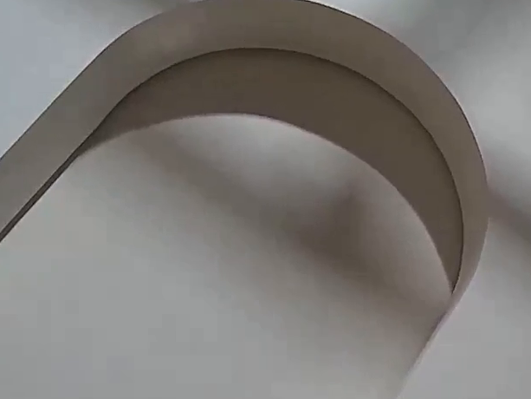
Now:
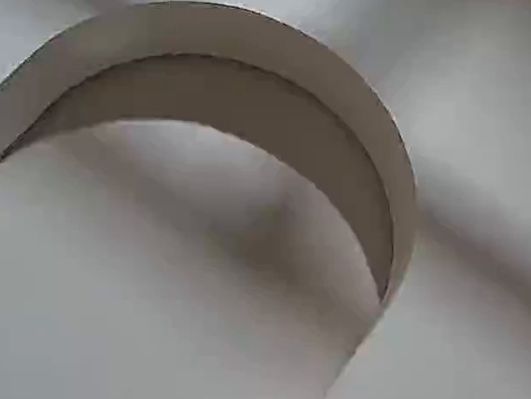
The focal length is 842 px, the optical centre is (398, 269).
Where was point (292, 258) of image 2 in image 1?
[362, 249]
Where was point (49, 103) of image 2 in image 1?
[117, 102]
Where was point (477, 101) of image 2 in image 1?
out of view
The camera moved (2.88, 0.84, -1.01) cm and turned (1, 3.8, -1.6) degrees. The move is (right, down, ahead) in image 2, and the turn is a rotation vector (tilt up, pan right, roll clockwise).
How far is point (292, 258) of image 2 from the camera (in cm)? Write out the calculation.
Same point in image 1: (362, 249)
Lens distortion: small
Without the rotation = (362, 249) rotated by (-1, -3.8, 1.6) degrees = (306, 262)
Parallax in x = 306 − 292 = 14 px
Pixels from centre = 306 − 398 = -92 px
Depth = (focal length × move right − pixels from centre × move ahead) ÷ parallax = (842 × 2.88 − (-92) × (-1.01)) ÷ 14 = (2424.96 − 92.92) ÷ 14 = 2332.04 ÷ 14 = 166.6 cm
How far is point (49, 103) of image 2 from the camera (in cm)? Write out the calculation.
Same point in image 1: (117, 102)
Lens distortion: too large to triangulate
Depth ≈ 163.8 cm
